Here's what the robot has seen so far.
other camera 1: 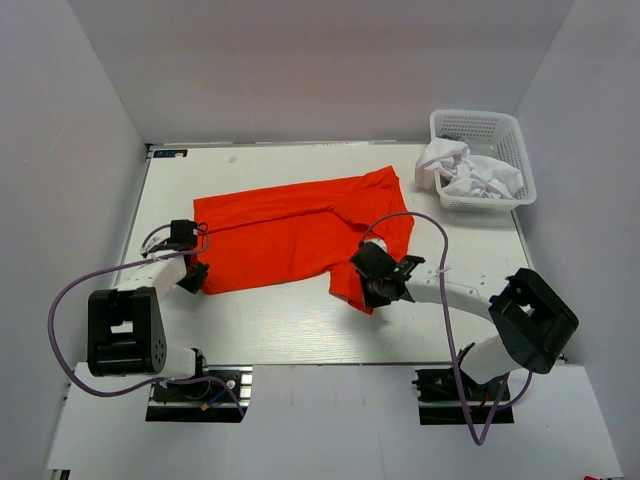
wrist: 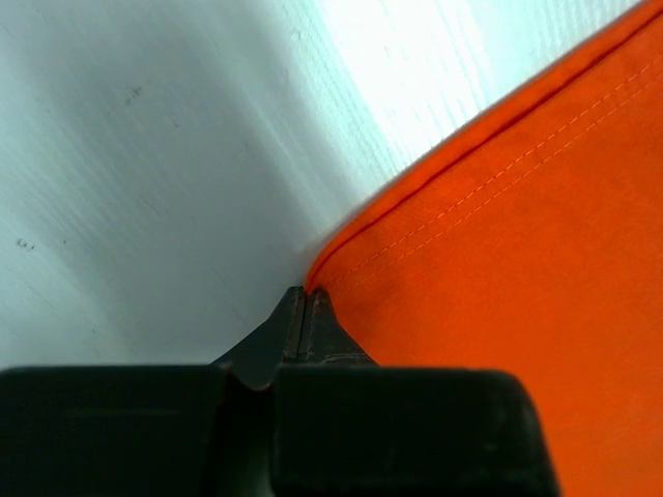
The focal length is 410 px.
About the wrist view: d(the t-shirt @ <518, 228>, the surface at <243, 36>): 0.109 metres.
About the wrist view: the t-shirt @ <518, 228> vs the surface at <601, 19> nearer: The surface at <601, 19>.
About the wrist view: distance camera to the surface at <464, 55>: 0.118 metres.
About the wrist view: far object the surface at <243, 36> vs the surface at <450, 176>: The surface at <450, 176>.
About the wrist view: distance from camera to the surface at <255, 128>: 0.122 metres.
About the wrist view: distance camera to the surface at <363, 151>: 0.128 metres.
